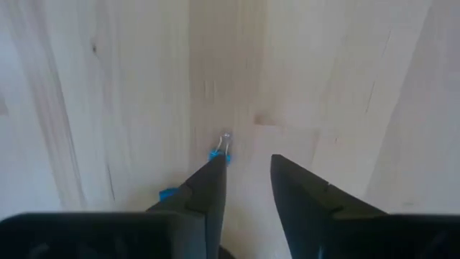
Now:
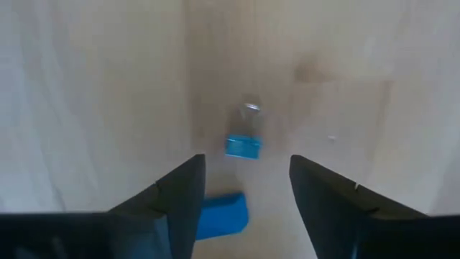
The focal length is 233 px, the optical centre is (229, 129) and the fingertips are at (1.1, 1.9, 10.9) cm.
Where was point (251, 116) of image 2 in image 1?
[226, 141]
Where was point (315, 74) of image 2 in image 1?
[268, 120]
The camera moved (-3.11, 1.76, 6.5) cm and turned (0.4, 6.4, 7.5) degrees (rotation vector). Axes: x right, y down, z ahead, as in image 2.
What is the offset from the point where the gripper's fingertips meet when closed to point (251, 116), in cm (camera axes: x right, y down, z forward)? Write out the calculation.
Same point in image 1: (226, 141)
Lens distortion: small
With the camera's turn undone = (226, 141) rotated by (-0.4, -6.4, -7.5) degrees = (202, 145)
Disparity in x = 202 − 251 = -49 px
Pixels from centre = 202 − 229 = -27 px
Depth = (focal length × move right − pixels from centre × move ahead) / disparity = (233 × (-3.11) − (-27) × 6.5) / (-49) = (-724.63 − (-175.5)) / (-49) = -549.13 / (-49) = 11.2 cm
Right of the camera = (x − centre x) × depth / focal length = (251 − 229) × 11.2 / 233 = 1.1 cm
Down from the camera = (y − centre y) × depth / focal length = (116 − 129) × 11.2 / 233 = -0.6 cm
From the fingertips = (right, down, depth) − fingertips = (1.1, -0.6, 11.2) − (1.1, 1.9, 10.9) = (0.0, -2.5, 0.3) cm
Between the fingers? no
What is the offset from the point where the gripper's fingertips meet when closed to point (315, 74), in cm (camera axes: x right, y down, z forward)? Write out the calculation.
Same point in image 1: (268, 120)
Lens distortion: small
With the camera's turn undone = (268, 120) rotated by (-0.4, -6.4, -7.5) degrees = (240, 118)
Disparity in x = 240 − 315 = -75 px
Pixels from centre = 240 − 229 = 11 px
Depth = (focal length × move right − pixels from centre × move ahead) / disparity = (233 × (-3.11) − 11 × 6.5) / (-75) = (-724.63 − 71.5) / (-75) = -796.13 / (-75) = 10.6 cm
Right of the camera = (x − centre x) × depth / focal length = (315 − 229) × 10.6 / 233 = 3.9 cm
Down from the camera = (y − centre y) × depth / focal length = (74 − 129) × 10.6 / 233 = -2.5 cm
From the fingertips = (right, down, depth) − fingertips = (3.9, -2.5, 10.6) − (1.1, 1.9, 10.9) = (2.8, -4.4, -0.3) cm
Between the fingers? no
